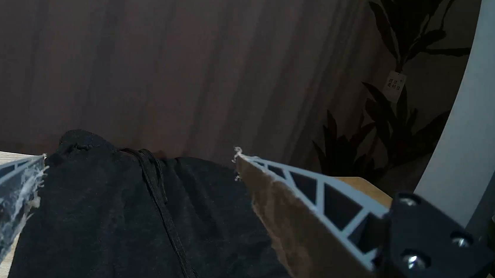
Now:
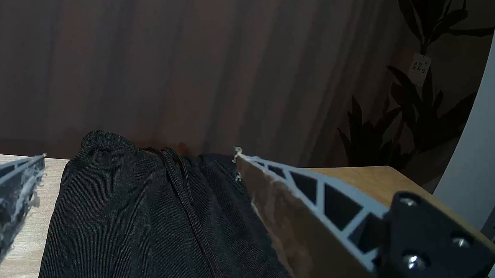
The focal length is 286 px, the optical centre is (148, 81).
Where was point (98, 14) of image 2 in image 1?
[84, 18]
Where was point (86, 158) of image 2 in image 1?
[64, 155]
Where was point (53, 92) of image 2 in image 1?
[34, 94]
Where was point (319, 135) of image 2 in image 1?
[294, 146]
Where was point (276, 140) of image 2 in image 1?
[253, 150]
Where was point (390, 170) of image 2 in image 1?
[366, 182]
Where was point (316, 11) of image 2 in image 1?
[295, 27]
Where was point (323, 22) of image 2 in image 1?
[302, 37]
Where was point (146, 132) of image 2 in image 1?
[126, 138]
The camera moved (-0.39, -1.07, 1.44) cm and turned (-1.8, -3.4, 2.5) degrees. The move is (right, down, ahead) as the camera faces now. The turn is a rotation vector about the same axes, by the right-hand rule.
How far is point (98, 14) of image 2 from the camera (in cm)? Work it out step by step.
In image 1: (84, 18)
Lens distortion: small
Without the rotation = (84, 18) rotated by (1.8, 3.4, -2.5) degrees = (98, 12)
Parallax in y = 12 − 14 = -2 px, too small to triangulate
Estimated depth ≈ 101.7 cm
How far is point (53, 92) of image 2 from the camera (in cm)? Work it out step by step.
In image 1: (34, 94)
Lens distortion: small
Without the rotation = (34, 94) rotated by (1.8, 3.4, -2.5) degrees = (54, 89)
Parallax in y = 89 − 92 = -3 px, too small to triangulate
Estimated depth ≈ 106.7 cm
